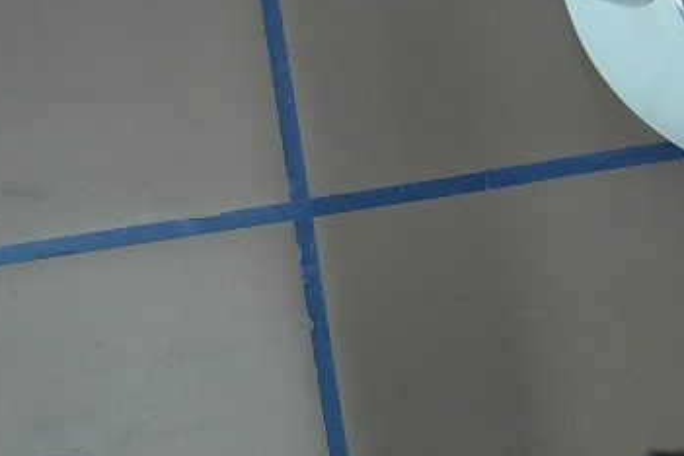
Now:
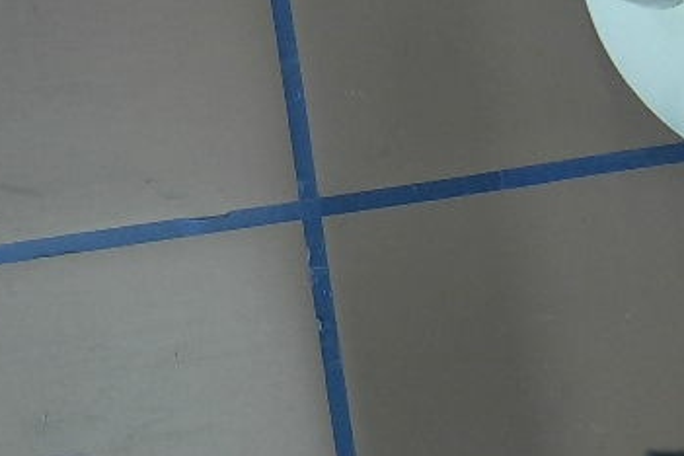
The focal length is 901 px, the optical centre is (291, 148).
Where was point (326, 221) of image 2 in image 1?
[317, 221]
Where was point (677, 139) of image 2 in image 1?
[658, 138]
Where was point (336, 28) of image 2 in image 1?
[326, 34]
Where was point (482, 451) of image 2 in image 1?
[472, 446]
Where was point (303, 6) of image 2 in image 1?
[293, 13]
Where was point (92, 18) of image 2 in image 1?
[90, 26]
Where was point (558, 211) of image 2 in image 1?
[543, 210]
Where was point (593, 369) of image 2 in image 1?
[580, 364]
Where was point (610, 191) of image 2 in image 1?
[594, 190]
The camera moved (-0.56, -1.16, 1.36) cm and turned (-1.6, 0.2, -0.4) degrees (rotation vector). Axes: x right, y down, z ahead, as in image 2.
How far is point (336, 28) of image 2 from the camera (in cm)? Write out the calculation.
In image 1: (326, 34)
Lens distortion: small
With the camera's turn undone = (326, 34) rotated by (1.6, -0.2, 0.4) degrees = (324, 9)
Disparity in y = 9 - 28 = -19 px
Pixels from centre = 9 - 148 = -139 px
Depth = (focal length * move down - pixels from centre * move ahead) / disparity = (901 * (-1.16) - (-139) * 1.36) / (-19) = (-1045.16 - (-189.04)) / (-19) = -856.12 / (-19) = 45.1 cm
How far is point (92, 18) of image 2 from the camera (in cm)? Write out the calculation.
In image 1: (90, 26)
Lens distortion: small
With the camera's turn undone = (90, 26) rotated by (1.6, -0.2, 0.4) degrees = (87, -1)
Disparity in y = -1 - 18 = -19 px
Pixels from centre = -1 - 148 = -149 px
Depth = (focal length * move down - pixels from centre * move ahead) / disparity = (901 * (-1.16) - (-149) * 1.36) / (-19) = (-1045.16 - (-202.64)) / (-19) = -842.52 / (-19) = 44.3 cm
